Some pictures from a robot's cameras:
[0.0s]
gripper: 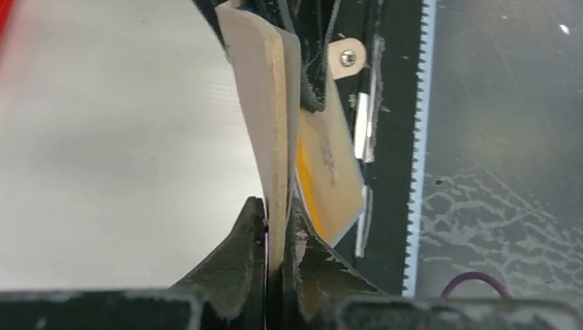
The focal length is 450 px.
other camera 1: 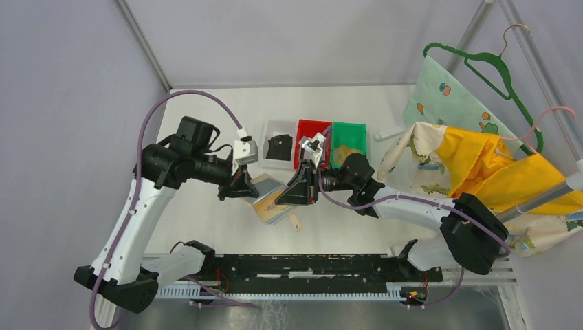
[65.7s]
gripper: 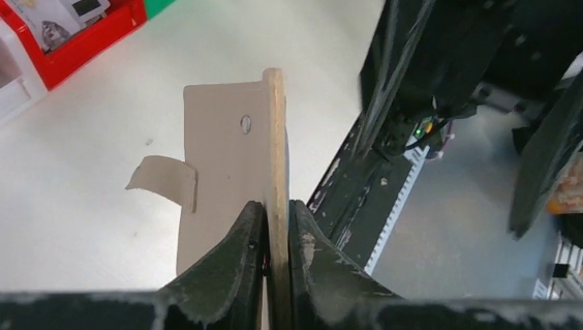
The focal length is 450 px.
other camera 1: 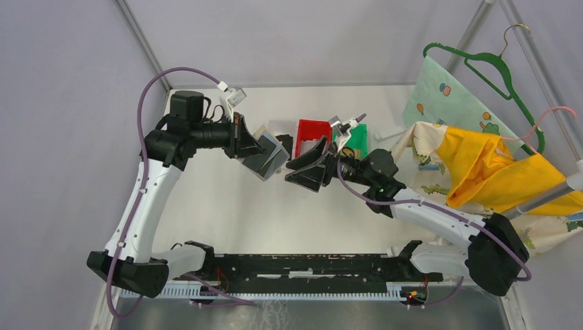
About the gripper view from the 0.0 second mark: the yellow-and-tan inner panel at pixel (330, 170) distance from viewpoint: 18.6 centimetres
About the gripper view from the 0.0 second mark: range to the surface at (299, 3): 16.4 centimetres
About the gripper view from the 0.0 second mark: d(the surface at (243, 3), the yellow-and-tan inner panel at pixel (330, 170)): 7.4 centimetres
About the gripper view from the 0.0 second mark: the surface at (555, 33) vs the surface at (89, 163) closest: The surface at (89, 163)
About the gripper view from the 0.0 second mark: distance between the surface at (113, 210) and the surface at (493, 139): 40.2 centimetres
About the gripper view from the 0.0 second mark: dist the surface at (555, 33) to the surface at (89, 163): 53.7 centimetres
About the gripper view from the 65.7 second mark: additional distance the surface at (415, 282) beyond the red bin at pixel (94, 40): 23.5 centimetres
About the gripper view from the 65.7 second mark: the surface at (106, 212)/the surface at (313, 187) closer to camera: The surface at (106, 212)
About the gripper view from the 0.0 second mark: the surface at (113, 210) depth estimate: 40.2 centimetres
